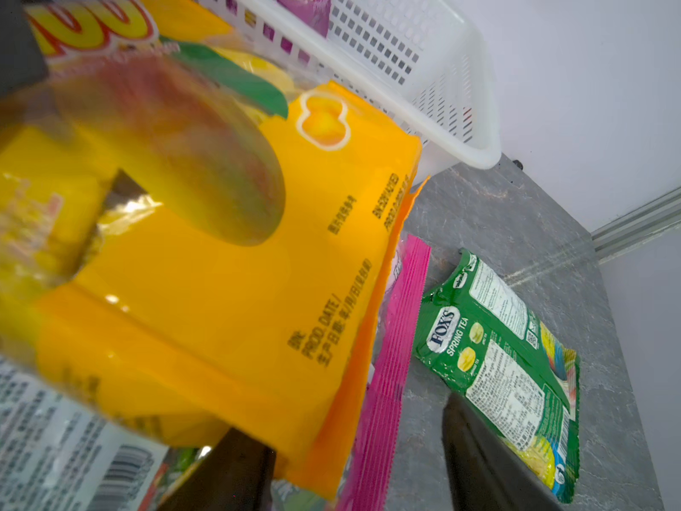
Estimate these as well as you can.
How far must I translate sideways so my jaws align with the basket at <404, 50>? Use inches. 2.2 right
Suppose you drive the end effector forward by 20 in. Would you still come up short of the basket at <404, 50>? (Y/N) N
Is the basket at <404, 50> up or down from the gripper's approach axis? up
